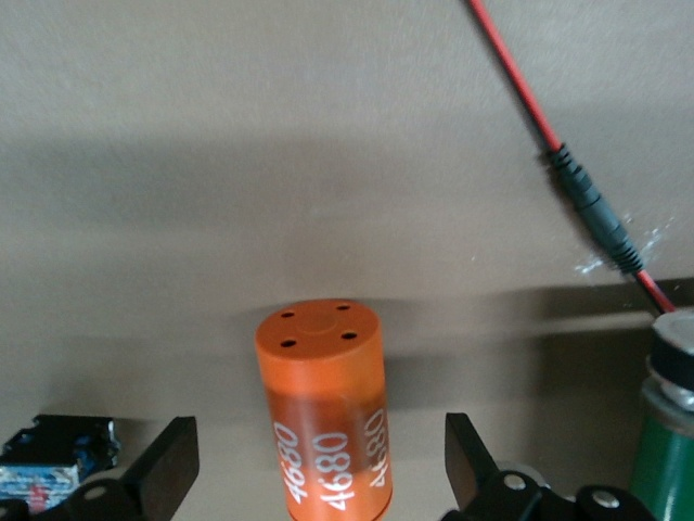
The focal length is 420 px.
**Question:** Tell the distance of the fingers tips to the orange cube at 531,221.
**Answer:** This photo doesn't show any orange cube.

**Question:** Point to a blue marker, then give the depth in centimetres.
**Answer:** I can't spot any blue marker.

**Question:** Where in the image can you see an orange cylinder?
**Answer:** 323,407

